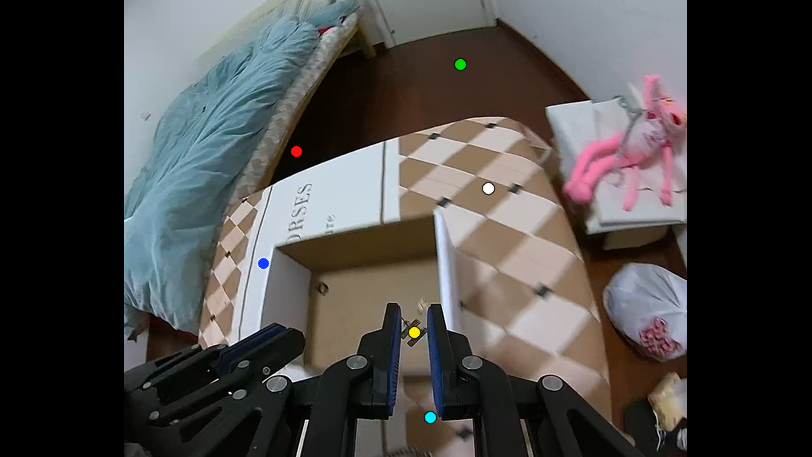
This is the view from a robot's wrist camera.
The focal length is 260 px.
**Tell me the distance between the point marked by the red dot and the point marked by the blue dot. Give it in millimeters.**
1169 mm

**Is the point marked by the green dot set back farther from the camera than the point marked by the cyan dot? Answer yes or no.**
Yes

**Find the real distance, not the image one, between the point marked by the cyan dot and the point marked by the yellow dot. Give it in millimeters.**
82 mm

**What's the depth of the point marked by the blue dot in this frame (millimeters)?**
342 mm

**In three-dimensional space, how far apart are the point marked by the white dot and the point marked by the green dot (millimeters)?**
1421 mm

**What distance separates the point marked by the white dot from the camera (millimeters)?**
282 mm

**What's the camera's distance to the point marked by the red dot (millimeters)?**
1330 mm

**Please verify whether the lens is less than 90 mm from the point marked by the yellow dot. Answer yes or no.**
No

